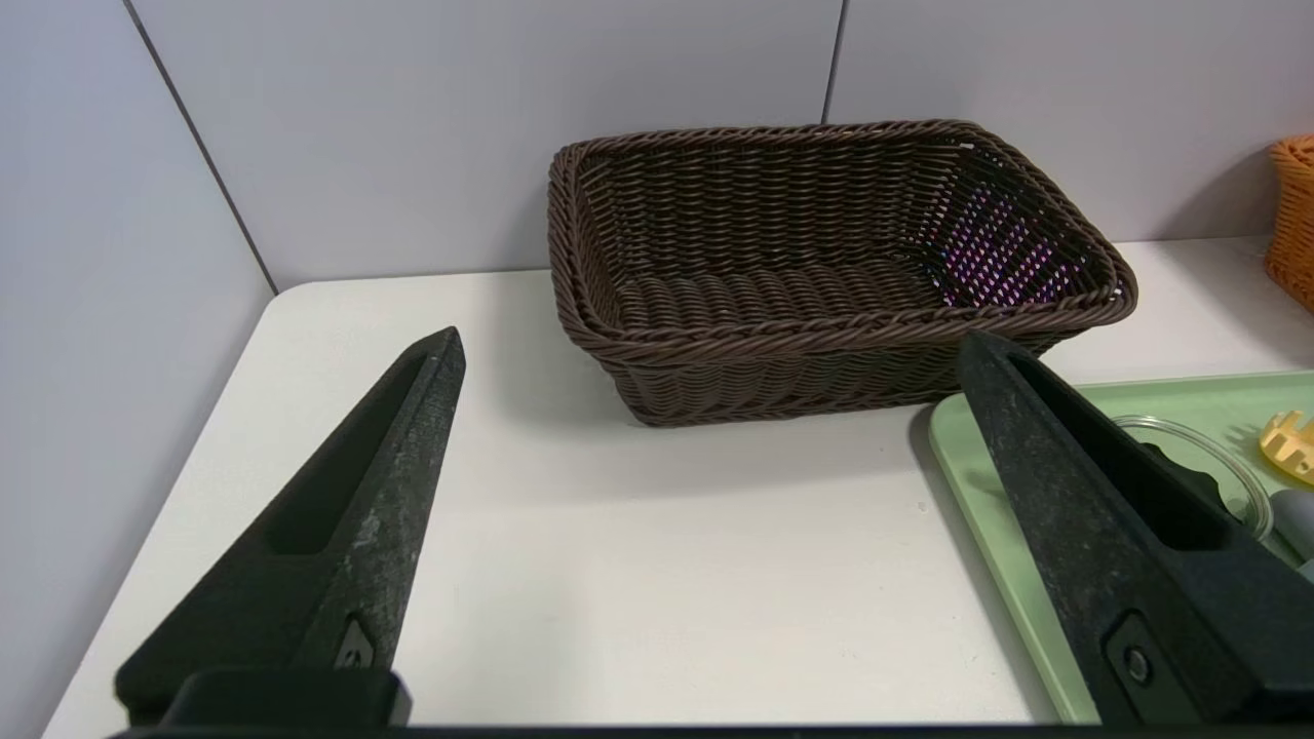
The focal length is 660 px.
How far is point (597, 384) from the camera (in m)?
0.42
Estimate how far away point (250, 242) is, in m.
0.48
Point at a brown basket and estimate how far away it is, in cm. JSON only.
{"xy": [821, 268], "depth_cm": 48.7}
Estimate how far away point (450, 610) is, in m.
0.32
